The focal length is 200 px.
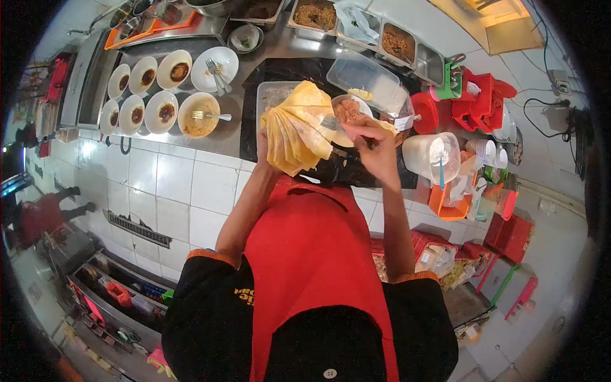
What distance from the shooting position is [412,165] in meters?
0.64

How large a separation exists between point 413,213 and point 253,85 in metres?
1.85

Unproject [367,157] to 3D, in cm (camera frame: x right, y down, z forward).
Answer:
(12.2, -6.4, 34.9)

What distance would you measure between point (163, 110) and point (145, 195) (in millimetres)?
1369

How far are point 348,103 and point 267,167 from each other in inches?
14.31

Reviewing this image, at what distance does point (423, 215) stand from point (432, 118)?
1.42 m

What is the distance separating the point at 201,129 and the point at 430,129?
901mm

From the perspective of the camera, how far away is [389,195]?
0.37 m

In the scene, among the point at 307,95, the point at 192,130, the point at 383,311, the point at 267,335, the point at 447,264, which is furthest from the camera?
the point at 447,264

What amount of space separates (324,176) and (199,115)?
1.690 ft

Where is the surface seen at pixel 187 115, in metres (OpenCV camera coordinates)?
(-0.396, -0.265, 0.558)

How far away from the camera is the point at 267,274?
0.26m

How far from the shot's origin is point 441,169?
1.785 ft

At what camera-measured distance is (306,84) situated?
1.045 ft

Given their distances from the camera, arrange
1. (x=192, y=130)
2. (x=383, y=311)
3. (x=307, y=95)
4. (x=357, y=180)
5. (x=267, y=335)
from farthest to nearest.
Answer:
(x=357, y=180) > (x=192, y=130) > (x=307, y=95) > (x=383, y=311) > (x=267, y=335)

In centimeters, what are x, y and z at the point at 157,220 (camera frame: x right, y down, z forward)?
(-137.0, 26.8, 149.2)

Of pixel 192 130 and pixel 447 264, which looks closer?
pixel 192 130

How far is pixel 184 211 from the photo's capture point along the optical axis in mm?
1514

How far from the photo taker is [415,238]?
1770 millimetres

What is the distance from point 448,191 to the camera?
64.6cm

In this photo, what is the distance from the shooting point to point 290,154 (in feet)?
1.09

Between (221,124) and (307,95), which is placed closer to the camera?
(307,95)
